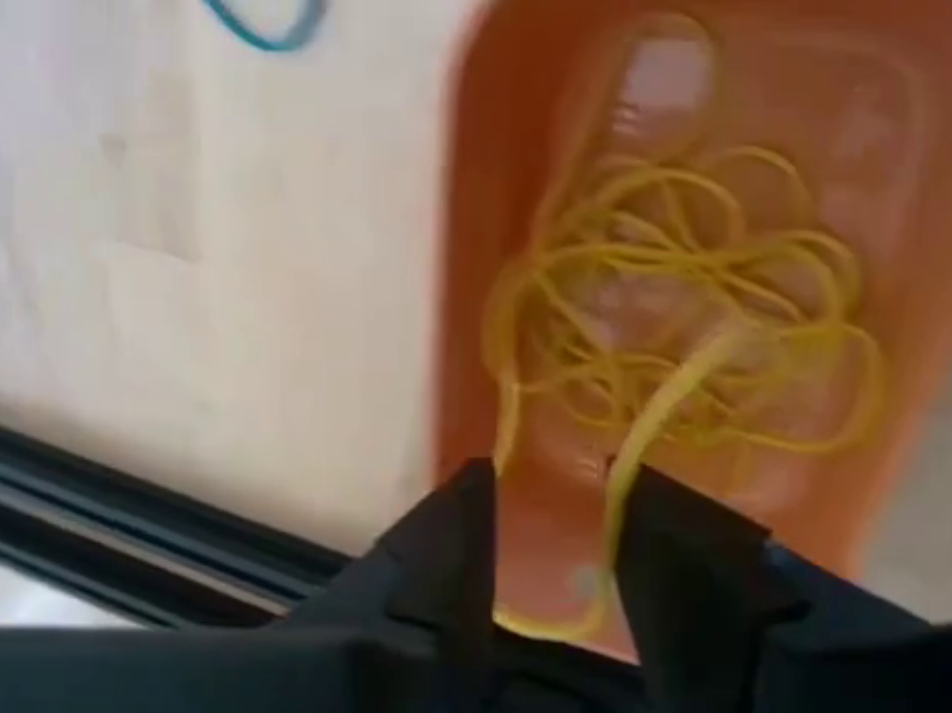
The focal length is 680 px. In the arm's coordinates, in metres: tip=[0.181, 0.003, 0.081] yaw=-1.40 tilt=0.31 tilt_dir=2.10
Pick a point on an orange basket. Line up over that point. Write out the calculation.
Orange basket: pixel (930, 102)
Spot straight below the gripper: (614, 315)
Gap right in the picture: about 0.063 m
Gap up in the picture: about 0.056 m
Picture right, in the arm's axes = (cos(yaw), sin(yaw)) = (cos(-1.40), sin(-1.40)) = (0.170, -0.985)
Picture up, in the arm's axes = (-sin(yaw), cos(yaw)) = (0.985, 0.170)
Move = gap right * picture right + gap up * picture up = 0.063 * (0.170, -0.985) + 0.056 * (0.985, 0.170) = (0.066, -0.053) m
New position = tip + move = (0.181, 0.003) + (0.066, -0.053) = (0.247, -0.050) m
Length of the move = sqrt(0.066^2 + (-0.053)^2) = 0.085 m
Lined up already (within 0.02 m)? 0.085 >= 0.02, so no
